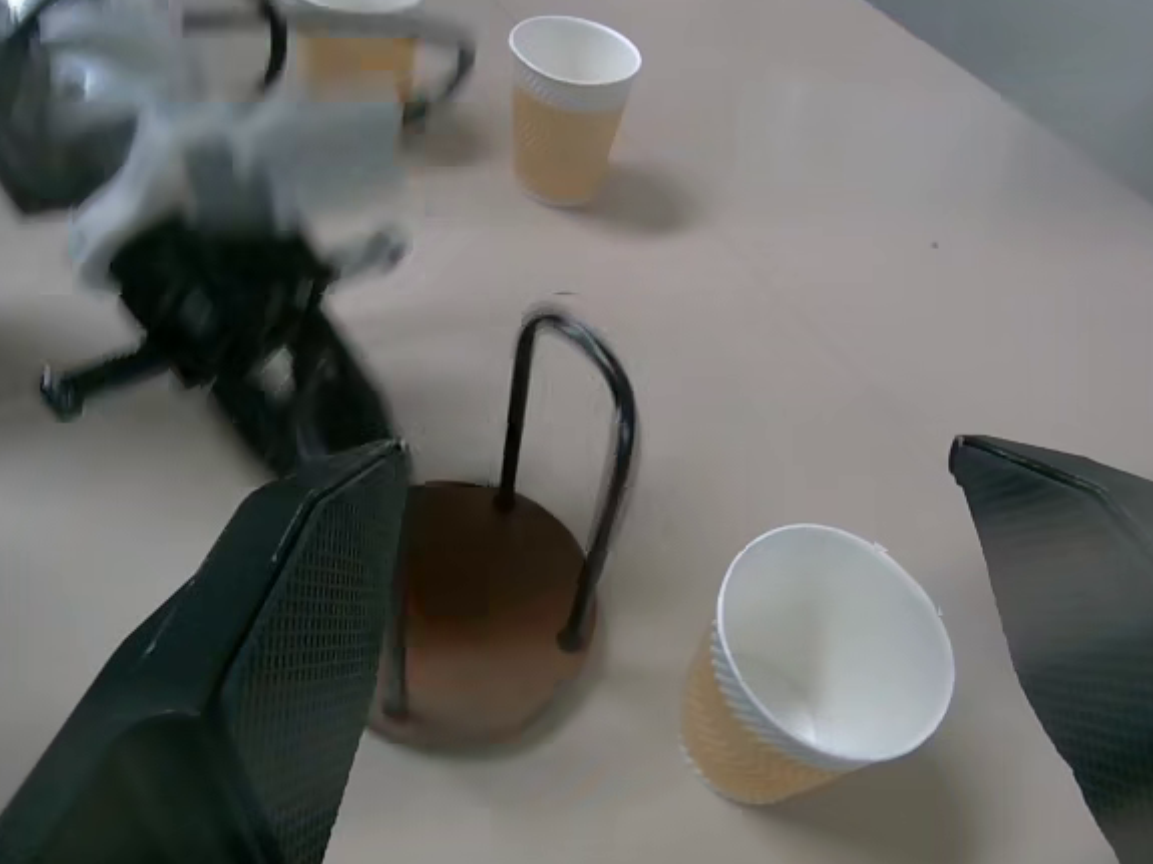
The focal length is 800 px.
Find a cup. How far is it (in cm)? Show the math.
Pixel: (821, 672)
Endpoints: (682, 701), (934, 606)
Span in the image = sqrt((934 - 682)**2 + (701 - 606)**2) = 269 px
Actual span ~ 8.9 cm
Distance from the camera = focal length * actual span / span in the image = 800 * 8.9 / 269 = 26.5 cm
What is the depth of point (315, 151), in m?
0.203
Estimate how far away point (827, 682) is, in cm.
28.8
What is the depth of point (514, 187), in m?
0.482
